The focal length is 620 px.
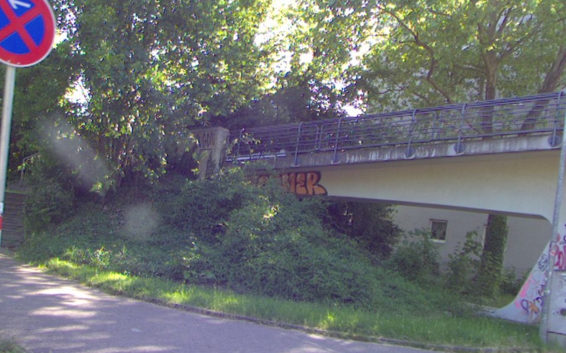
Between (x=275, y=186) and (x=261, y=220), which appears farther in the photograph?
(x=275, y=186)

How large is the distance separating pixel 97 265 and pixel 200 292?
3.10m

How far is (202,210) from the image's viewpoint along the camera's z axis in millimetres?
16423

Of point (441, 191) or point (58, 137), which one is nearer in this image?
point (58, 137)

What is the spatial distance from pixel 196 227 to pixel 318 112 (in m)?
9.90

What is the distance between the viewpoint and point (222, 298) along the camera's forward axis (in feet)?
34.7

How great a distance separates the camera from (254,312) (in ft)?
32.0

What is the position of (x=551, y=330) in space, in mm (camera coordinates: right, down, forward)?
(4748, 2654, 11438)

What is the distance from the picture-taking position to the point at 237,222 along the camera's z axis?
523 inches

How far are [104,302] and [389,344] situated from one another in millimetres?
4453

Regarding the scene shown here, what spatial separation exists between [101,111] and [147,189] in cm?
358

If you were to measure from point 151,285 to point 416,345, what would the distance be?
15.2ft

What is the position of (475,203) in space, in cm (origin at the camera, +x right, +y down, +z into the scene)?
(501, 73, 1701)

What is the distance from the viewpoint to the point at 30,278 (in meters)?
10.9

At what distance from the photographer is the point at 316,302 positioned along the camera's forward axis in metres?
12.0

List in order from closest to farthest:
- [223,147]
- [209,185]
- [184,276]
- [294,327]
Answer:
1. [294,327]
2. [184,276]
3. [209,185]
4. [223,147]

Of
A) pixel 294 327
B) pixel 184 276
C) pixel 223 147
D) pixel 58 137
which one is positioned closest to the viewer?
pixel 294 327

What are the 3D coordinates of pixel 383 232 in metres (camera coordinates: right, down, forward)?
(4.12, 2.27, 26.30)

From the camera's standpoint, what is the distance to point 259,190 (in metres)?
16.5

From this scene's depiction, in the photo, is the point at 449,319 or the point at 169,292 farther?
the point at 449,319

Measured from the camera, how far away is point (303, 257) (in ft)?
42.2

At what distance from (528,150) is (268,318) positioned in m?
8.70

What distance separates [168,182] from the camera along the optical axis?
1854 cm
